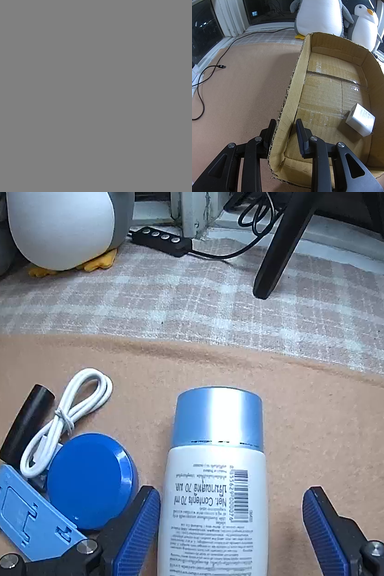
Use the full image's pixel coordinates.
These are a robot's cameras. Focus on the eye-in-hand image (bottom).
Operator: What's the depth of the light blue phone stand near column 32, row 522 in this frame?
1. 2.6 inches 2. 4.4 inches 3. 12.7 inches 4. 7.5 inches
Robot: 2.
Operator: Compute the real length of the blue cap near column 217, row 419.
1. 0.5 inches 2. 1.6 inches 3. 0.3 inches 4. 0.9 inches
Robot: 2.
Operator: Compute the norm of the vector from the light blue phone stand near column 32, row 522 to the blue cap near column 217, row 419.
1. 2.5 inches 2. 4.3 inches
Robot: 2.
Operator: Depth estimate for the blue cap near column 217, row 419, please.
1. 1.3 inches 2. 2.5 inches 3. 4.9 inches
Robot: 3.
